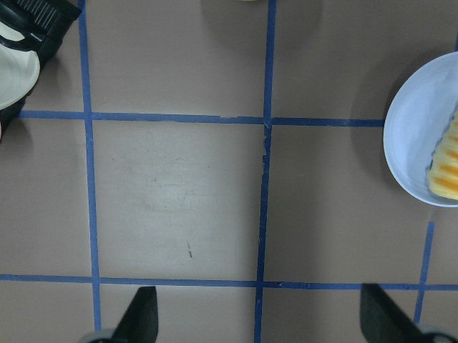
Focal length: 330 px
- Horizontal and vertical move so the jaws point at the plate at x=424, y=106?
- right by 241 millimetres; up by 113 millimetres
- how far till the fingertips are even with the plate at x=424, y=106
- ~295 millimetres
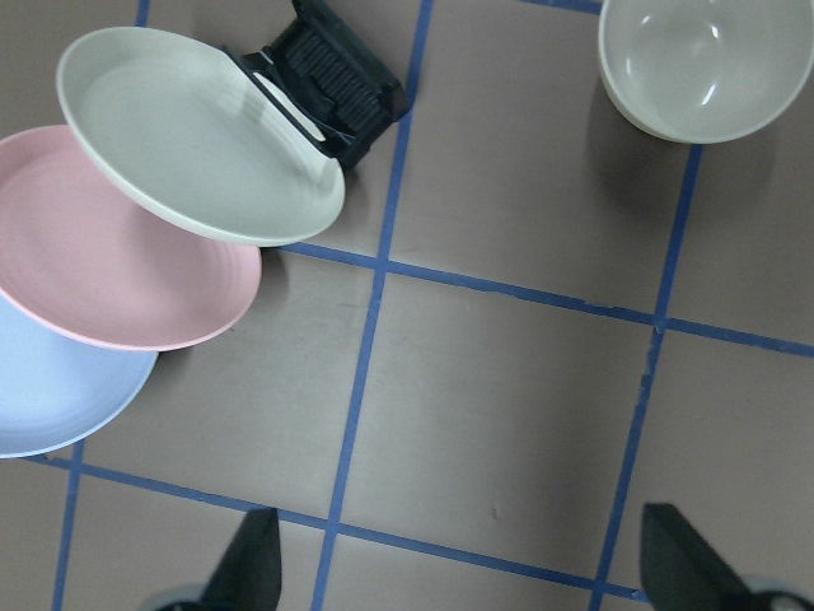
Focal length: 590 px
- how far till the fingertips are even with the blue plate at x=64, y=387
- ~316 millimetres
